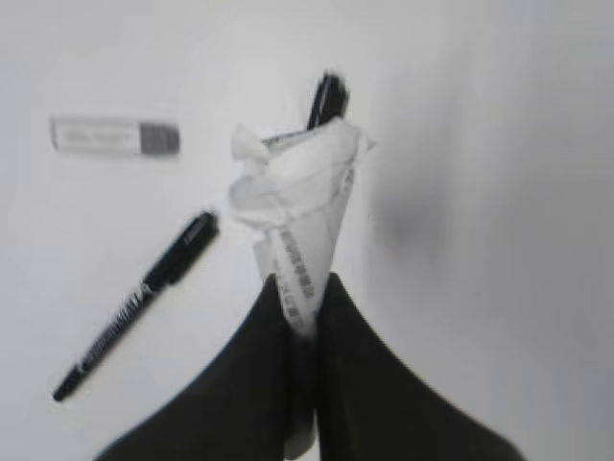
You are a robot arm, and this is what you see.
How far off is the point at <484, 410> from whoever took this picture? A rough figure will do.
Roughly 24cm.

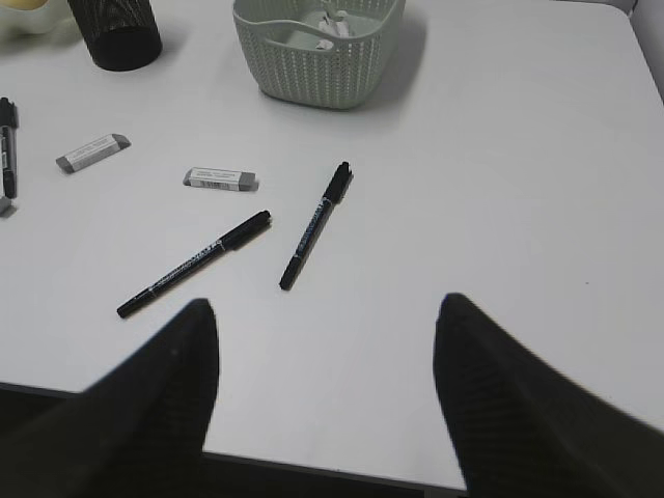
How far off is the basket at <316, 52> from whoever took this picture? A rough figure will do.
Roughly 45cm.

